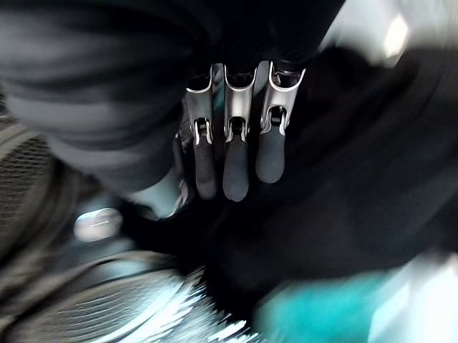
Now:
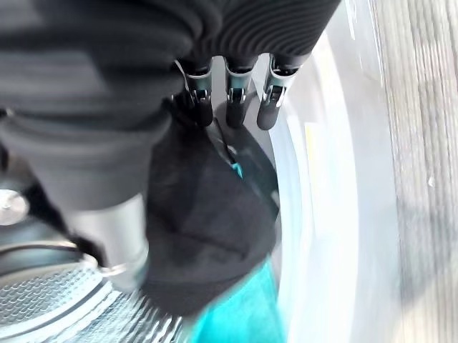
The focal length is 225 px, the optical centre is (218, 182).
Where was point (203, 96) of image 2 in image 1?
moved
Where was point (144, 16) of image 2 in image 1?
on the gripper
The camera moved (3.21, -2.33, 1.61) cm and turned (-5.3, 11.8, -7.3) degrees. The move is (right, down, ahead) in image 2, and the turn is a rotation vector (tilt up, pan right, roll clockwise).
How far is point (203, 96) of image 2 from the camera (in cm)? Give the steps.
Match in image 1: it moved, so can't triangulate
Estimated depth ≈ 15.9 cm
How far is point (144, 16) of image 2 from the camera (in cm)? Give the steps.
Match in image 1: it moves with the camera, so can't triangulate
Estimated depth ≈ 4.5 cm
